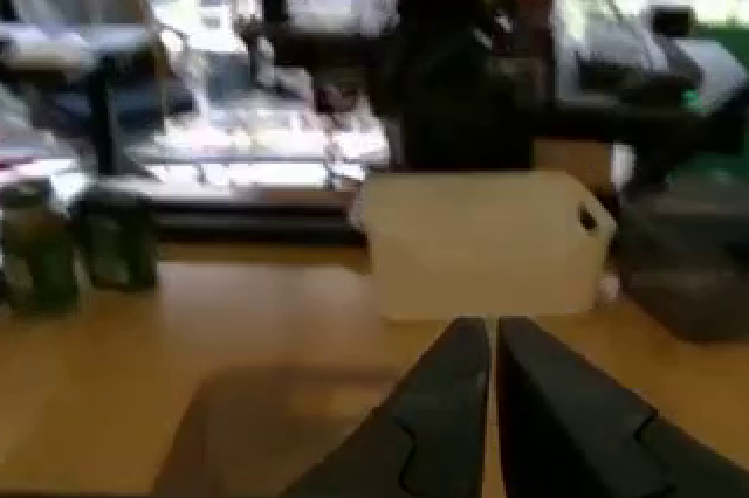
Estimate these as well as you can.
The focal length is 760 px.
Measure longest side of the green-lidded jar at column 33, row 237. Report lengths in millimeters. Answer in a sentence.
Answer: The true length of the green-lidded jar at column 33, row 237, not its pixel size, is 108 millimeters.
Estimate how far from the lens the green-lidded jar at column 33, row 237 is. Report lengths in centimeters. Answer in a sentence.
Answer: The green-lidded jar at column 33, row 237 is at a depth of 58.0 centimeters.
